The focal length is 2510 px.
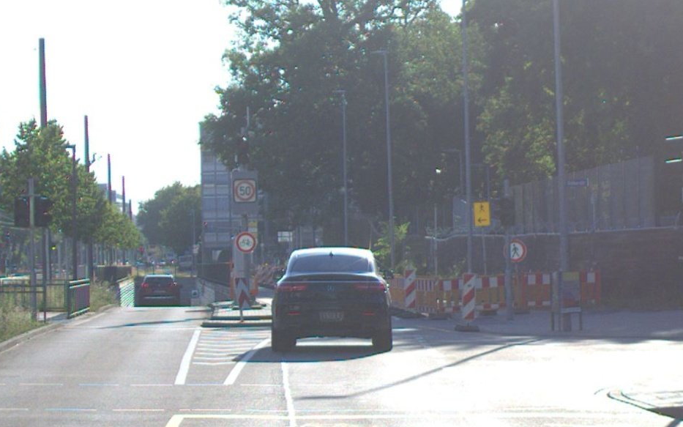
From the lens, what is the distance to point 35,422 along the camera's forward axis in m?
24.0

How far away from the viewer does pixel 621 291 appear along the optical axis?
216 ft

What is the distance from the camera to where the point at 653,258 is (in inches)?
2602

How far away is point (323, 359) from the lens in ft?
123

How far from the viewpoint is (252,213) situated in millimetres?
71580

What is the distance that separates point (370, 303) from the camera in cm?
4063

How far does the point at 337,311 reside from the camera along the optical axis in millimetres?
40517

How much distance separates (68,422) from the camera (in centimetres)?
2410
